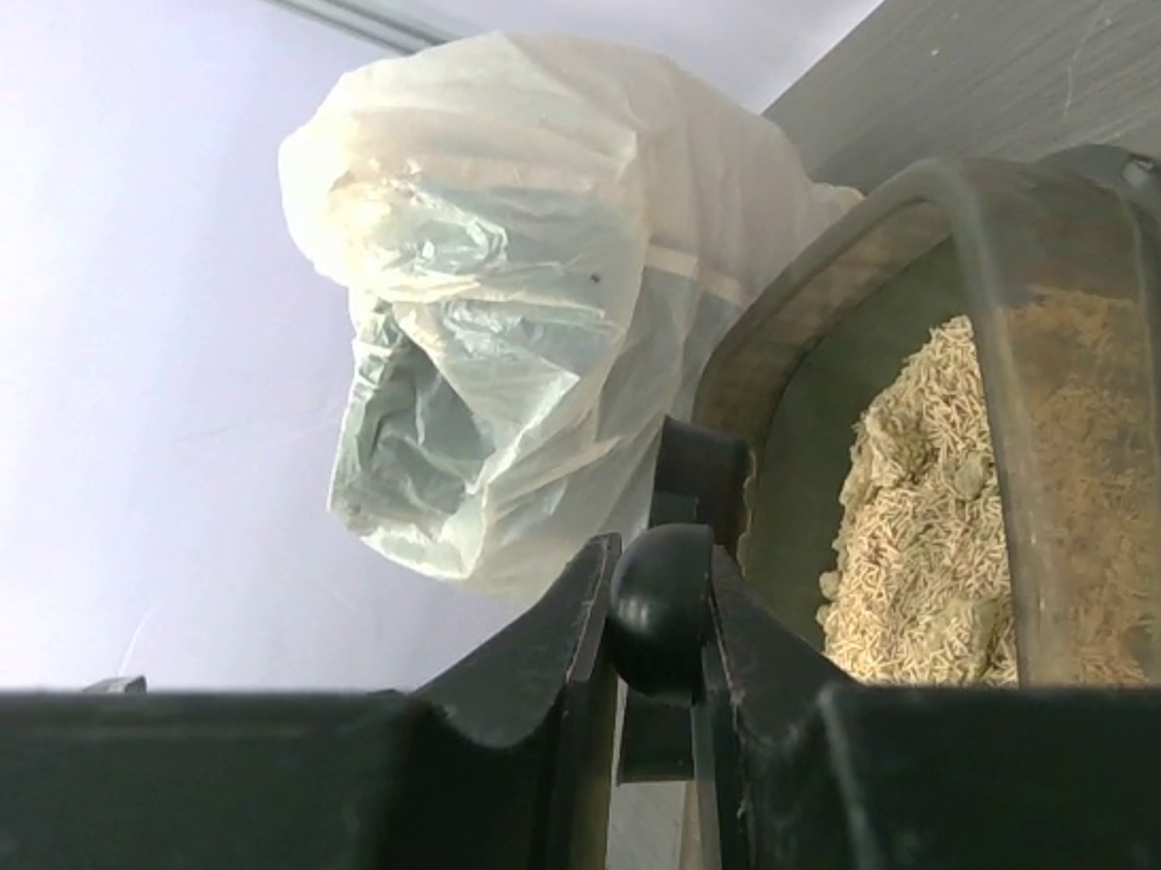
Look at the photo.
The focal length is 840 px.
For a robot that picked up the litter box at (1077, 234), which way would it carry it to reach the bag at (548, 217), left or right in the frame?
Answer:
left
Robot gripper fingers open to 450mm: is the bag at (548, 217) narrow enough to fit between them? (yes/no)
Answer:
yes
